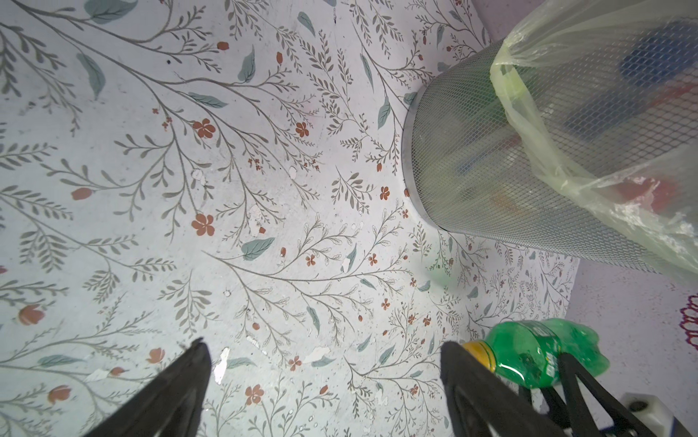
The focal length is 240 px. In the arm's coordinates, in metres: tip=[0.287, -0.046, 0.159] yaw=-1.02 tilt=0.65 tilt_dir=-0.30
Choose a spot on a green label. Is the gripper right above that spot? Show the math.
Green label: pixel (549, 342)
Going straight down, the gripper lands at: (250, 264)
Gap right in the picture ≈ 0.277 m
Gap up in the picture ≈ -0.084 m
Picture right, in the arm's axes = (cos(yaw), sin(yaw)) = (cos(-1.02), sin(-1.02)) = (0.523, -0.852)
Picture up, in the arm's axes = (-sin(yaw), cos(yaw)) = (0.852, 0.523)
Move = gap right × picture right + gap up × picture up = 0.277 × (0.523, -0.852) + (-0.084) × (0.852, 0.523) = (0.073, -0.280) m
New position = tip + move = (0.287, -0.046) + (0.073, -0.280) = (0.360, -0.326) m
Length of the move = √(0.073² + (-0.280)²) = 0.289 m
Lined up (within 0.02 m)? 0.289 ≥ 0.02, so no
